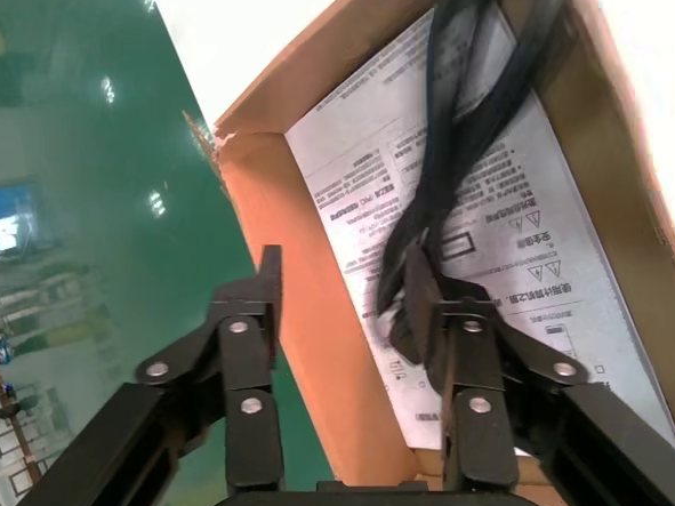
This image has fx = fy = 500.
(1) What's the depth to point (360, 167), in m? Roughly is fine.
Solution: About 0.27 m from the camera.
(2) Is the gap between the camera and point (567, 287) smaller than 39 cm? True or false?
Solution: true
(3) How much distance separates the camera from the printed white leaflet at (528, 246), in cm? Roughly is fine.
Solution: It's roughly 22 cm from the lens.
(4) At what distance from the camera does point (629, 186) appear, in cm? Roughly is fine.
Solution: Maybe 19 cm.
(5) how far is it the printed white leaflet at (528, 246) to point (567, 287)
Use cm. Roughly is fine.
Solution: ~2 cm
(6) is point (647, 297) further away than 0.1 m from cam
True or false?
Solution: true
